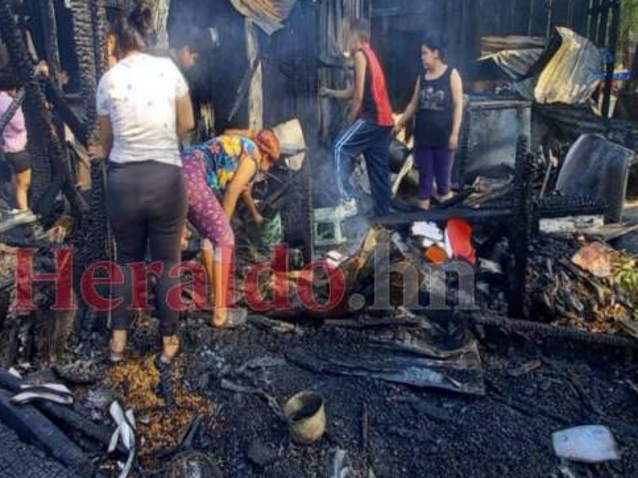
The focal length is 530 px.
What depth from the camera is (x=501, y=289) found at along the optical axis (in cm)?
454

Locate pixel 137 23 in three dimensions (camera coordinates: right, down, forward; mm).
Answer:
(-1036, -1236, 2902)

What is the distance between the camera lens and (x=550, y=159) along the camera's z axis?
20.0ft

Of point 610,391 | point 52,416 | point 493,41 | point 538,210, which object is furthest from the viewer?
point 493,41

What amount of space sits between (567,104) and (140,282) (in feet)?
21.3

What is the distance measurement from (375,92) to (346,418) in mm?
3479

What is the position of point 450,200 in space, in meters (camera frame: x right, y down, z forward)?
(1.44, -0.44, 5.86)

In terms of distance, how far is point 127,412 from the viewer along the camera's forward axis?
2976mm

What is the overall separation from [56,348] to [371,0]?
743 cm

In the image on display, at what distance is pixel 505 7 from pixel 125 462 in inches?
389

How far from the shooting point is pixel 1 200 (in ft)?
17.5

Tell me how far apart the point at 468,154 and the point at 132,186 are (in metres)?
5.25

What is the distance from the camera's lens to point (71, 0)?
3214 mm

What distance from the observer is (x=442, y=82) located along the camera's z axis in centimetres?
554

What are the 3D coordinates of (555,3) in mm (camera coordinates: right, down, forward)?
(4412, -4418, 9685)

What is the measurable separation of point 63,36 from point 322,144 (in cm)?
350

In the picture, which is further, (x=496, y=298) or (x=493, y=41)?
(x=493, y=41)

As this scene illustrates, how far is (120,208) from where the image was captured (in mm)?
3052

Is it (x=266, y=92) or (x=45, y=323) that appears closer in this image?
(x=45, y=323)

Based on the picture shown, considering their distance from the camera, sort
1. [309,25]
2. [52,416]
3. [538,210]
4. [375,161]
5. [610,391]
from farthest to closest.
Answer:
[309,25] > [375,161] > [538,210] > [610,391] > [52,416]

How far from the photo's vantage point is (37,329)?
336cm

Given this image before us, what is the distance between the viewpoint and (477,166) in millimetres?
7224

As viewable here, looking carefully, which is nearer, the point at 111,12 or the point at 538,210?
the point at 538,210
